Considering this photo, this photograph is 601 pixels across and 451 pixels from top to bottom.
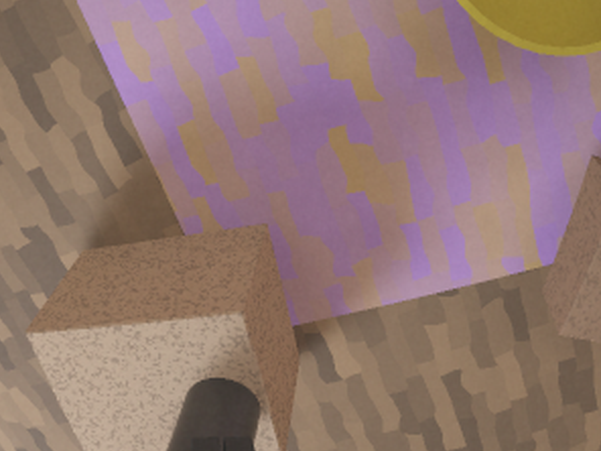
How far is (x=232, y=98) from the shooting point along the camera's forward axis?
25.2 cm

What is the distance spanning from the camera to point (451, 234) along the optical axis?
0.893ft

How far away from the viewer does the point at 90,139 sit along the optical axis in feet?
0.868

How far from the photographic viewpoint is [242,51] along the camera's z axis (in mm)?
243

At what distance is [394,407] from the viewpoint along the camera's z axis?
318mm

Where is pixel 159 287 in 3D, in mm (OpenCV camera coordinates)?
(-54, 24, 244)

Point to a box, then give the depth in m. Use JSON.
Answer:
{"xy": [167, 338], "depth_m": 0.226}

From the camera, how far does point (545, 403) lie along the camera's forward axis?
0.310m

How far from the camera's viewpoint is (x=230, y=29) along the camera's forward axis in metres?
0.240

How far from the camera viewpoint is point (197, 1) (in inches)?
9.26

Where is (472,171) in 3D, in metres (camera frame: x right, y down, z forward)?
(0.070, -0.022, 0.259)
